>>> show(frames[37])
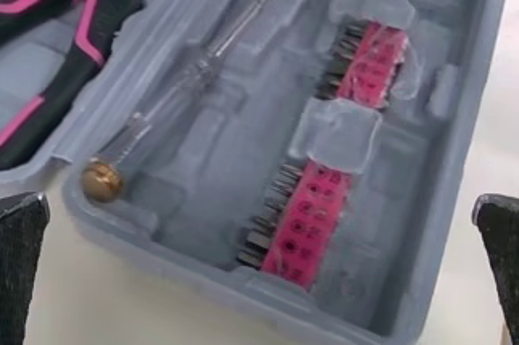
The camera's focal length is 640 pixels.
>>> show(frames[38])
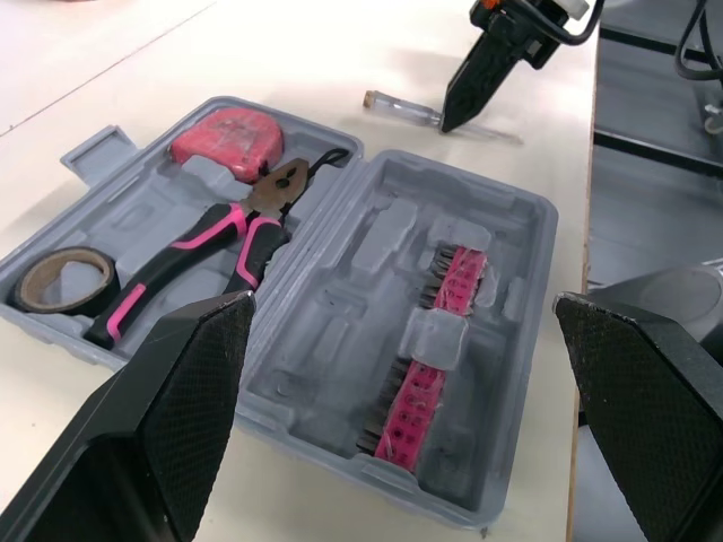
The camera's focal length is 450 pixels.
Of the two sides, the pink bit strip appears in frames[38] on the left.
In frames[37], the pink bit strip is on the right.
